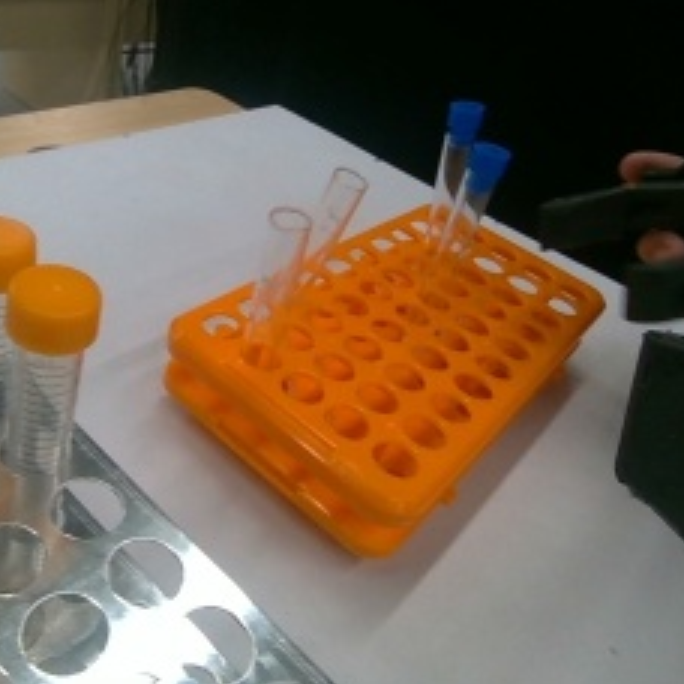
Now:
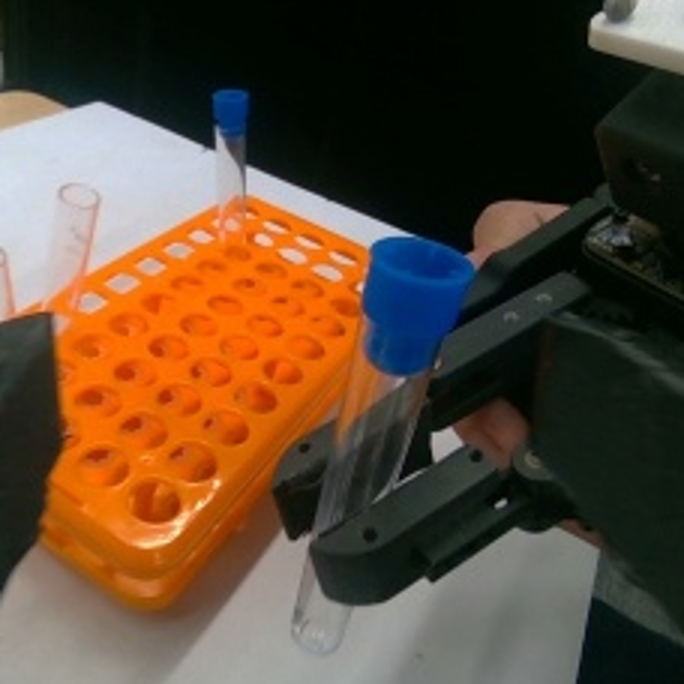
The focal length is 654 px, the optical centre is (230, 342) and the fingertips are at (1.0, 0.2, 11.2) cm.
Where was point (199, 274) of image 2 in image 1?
[406, 270]
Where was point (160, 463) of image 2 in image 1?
[397, 428]
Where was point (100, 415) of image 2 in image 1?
[338, 378]
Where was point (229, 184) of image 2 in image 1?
[439, 194]
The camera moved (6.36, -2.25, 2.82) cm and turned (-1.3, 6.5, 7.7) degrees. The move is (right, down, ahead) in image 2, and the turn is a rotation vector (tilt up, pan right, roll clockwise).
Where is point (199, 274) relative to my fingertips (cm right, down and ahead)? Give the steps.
Same point in image 1: (406, 270)
Lens distortion: small
Without the rotation = (406, 270) rotated by (1.3, -6.5, -7.7) degrees = (317, 239)
Disparity in x = 317 - 199 = 118 px
Pixels from centre = 317 - 230 = 87 px
Depth = (focal length · move right - pixels from centre · move ahead) / disparity = (654 · 6.36 - 87 · 2.82) / 118 = (4159.44 - 245.34) / 118 = 3914.1 / 118 = 33.2 cm
Right of the camera = (x - centre x) · depth / focal length = (199 - 230) · 33.2 / 654 = -1.6 cm
Down from the camera = (y - centre y) · depth / focal length = (274 - 342) · 33.2 / 654 = -3.5 cm
Offset = (right, down, depth) - fingertips = (-1.6, -3.5, 33.2) - (1.0, 0.2, 11.2) = (-2.6, -3.7, 22.0) cm
If I closed now, would that point be between the fingertips? no
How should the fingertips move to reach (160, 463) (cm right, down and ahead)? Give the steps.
Same point in image 1: (397, 428)
Lens distortion: small
Without the rotation = (397, 428) rotated by (1.3, -6.5, -7.7) degrees = (328, 394)
Disparity in x = 328 - 160 = 168 px
Pixels from centre = 328 - 230 = 98 px
Depth = (focal length · move right - pixels from centre · move ahead) / disparity = (654 · 6.36 - 98 · 2.82) / 168 = (4159.44 - 276.36) / 168 = 3883.08 / 168 = 23.1 cm
Right of the camera = (x - centre x) · depth / focal length = (160 - 230) · 23.1 / 654 = -2.5 cm
Down from the camera = (y - centre y) · depth / focal length = (463 - 342) · 23.1 / 654 = 4.3 cm
Offset = (right, down, depth) - fingertips = (-2.5, 4.3, 23.1) - (1.0, 0.2, 11.2) = (-3.5, 4.1, 11.9) cm
If I closed now, would that point be between the fingertips? no
